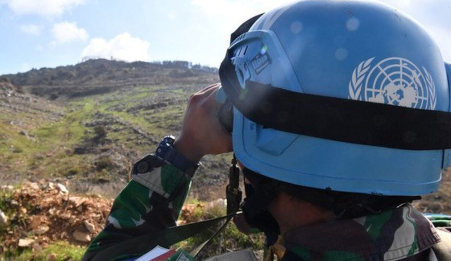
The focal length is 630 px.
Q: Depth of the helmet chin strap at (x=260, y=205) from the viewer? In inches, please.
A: 34.1 in
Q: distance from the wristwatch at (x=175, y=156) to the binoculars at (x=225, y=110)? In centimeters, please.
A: 12.7 cm
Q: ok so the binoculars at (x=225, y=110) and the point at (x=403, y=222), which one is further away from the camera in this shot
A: the binoculars at (x=225, y=110)
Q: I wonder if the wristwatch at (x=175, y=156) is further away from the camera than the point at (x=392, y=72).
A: yes
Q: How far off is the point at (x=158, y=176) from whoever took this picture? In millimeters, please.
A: 1006 mm
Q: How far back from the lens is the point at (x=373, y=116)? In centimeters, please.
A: 80.6 cm
